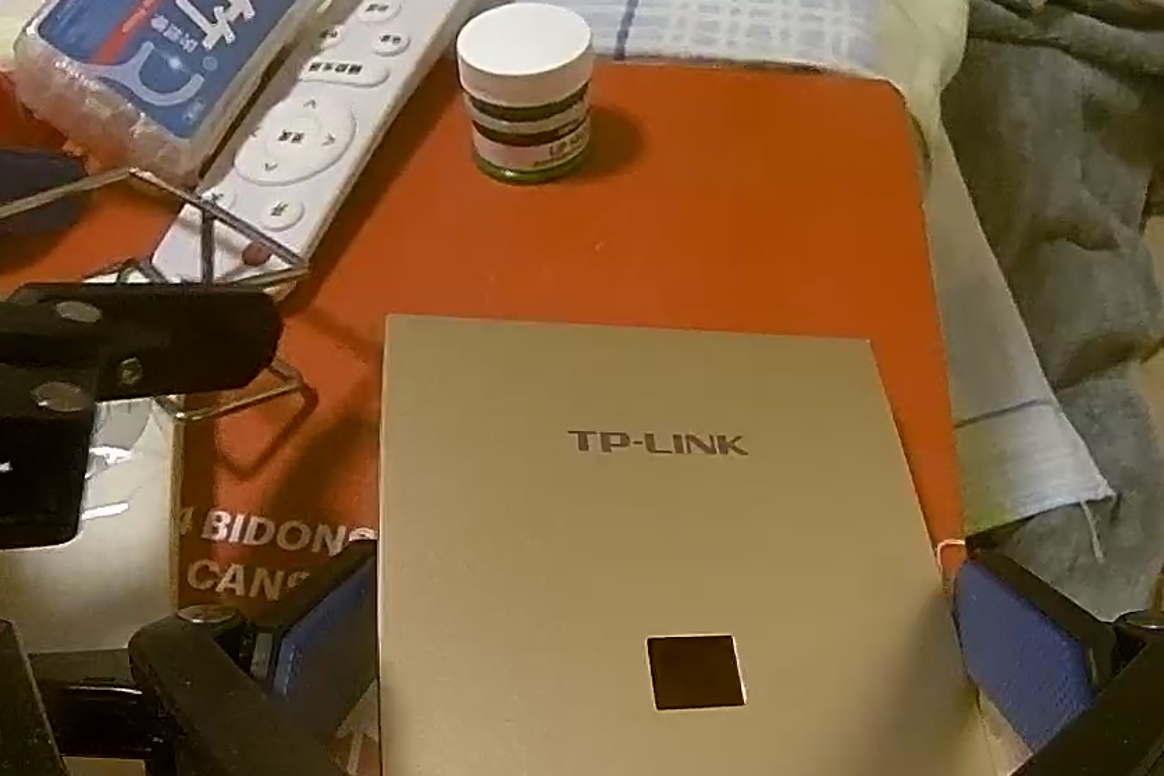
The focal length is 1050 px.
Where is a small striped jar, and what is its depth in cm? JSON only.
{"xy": [523, 57], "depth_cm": 22.9}
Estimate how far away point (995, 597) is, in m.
0.122
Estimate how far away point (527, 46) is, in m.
0.231
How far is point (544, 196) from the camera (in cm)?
24.5
